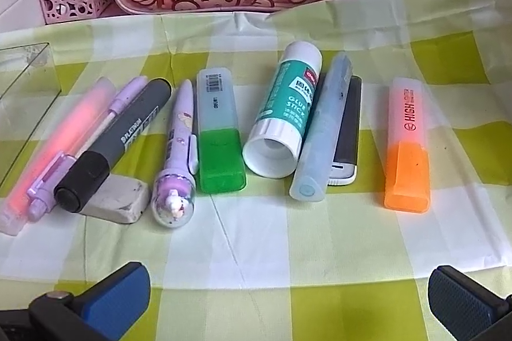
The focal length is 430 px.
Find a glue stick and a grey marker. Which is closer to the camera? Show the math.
Glue stick: pixel (271, 152), depth ~ 22.5 cm
Grey marker: pixel (80, 183), depth ~ 19.0 cm
Depths: 19.0 < 22.5
Closer: grey marker
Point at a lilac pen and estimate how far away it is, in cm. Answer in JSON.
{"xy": [176, 188], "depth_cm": 20.3}
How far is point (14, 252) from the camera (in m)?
0.190
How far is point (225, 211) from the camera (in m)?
0.216
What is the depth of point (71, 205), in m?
0.189
